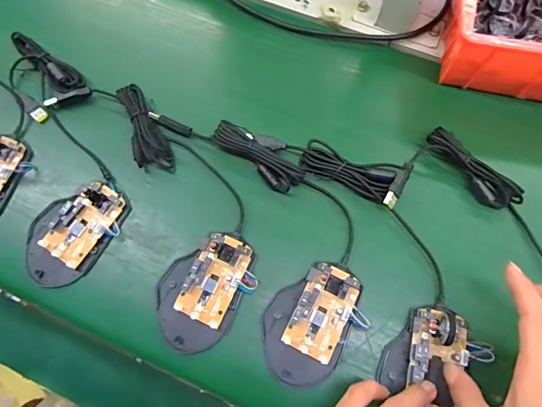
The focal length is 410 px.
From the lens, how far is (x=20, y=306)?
0.37 m

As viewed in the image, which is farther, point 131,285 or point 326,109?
point 326,109

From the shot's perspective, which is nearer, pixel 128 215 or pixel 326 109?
pixel 128 215

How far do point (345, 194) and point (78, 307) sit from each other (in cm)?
27.2

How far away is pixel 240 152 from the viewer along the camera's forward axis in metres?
0.40

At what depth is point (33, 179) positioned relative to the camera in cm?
41.1

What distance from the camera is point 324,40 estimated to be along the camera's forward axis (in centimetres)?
46.8

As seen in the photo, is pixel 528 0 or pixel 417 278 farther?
pixel 528 0

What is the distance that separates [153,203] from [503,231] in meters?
0.34

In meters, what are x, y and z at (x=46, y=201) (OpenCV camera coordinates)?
(-0.223, -0.002, 0.399)

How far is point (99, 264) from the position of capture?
1.250 ft

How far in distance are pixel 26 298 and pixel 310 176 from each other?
0.963 ft

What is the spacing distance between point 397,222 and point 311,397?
176 millimetres

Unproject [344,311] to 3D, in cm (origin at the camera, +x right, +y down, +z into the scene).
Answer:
(6.4, 9.4, 35.7)

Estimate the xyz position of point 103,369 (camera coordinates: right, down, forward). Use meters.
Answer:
(-0.147, 0.146, 0.354)

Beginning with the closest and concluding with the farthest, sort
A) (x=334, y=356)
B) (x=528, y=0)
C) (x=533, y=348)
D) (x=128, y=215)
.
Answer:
1. (x=533, y=348)
2. (x=334, y=356)
3. (x=128, y=215)
4. (x=528, y=0)

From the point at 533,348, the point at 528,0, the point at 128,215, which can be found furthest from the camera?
the point at 528,0

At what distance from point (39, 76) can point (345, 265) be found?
15.10 inches

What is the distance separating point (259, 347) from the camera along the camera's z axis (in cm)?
35.7

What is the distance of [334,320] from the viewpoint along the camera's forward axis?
0.36m

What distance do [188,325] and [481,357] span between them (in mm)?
246

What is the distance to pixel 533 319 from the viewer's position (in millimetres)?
288

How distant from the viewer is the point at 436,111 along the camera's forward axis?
46.3 cm
